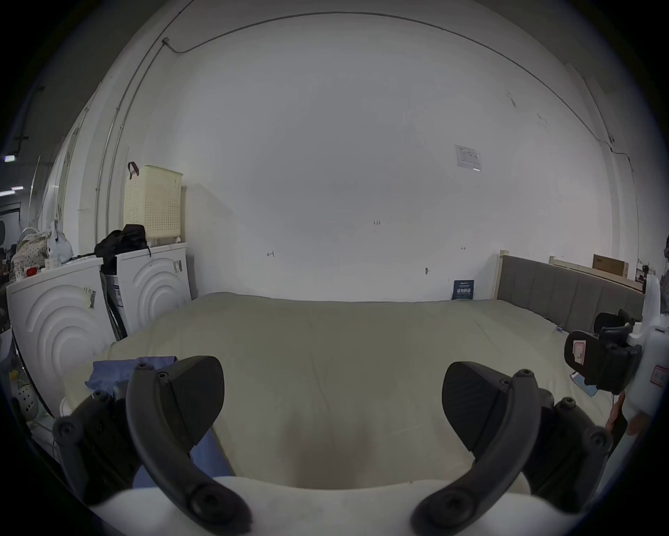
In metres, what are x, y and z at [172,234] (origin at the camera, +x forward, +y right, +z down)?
(0.996, -1.060, -0.224)

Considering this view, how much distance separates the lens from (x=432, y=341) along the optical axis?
2.151ft

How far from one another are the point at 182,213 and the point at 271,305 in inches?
38.83

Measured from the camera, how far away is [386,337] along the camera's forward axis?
70.7cm

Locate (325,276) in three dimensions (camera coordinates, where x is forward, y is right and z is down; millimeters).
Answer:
(1169, -54, 43)

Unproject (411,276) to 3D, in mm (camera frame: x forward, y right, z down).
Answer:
(1158, 469, 47)

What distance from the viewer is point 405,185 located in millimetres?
1069

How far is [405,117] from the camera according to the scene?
3.225 ft

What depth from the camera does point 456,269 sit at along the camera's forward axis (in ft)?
3.74

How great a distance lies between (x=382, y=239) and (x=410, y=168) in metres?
0.49

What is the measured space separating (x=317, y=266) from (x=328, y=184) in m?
0.48

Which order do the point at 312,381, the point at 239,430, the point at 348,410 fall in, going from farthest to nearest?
1. the point at 312,381
2. the point at 348,410
3. the point at 239,430

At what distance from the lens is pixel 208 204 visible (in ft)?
3.66

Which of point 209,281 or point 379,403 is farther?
point 209,281

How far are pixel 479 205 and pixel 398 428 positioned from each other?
1368mm

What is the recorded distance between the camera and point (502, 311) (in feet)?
2.72

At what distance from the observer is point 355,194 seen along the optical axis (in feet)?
3.56

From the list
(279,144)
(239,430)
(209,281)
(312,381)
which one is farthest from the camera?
(209,281)

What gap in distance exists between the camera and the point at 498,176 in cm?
101.4

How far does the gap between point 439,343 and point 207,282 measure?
4.646ft

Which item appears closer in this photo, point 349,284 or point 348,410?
point 348,410

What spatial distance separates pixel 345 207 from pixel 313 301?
57.0cm
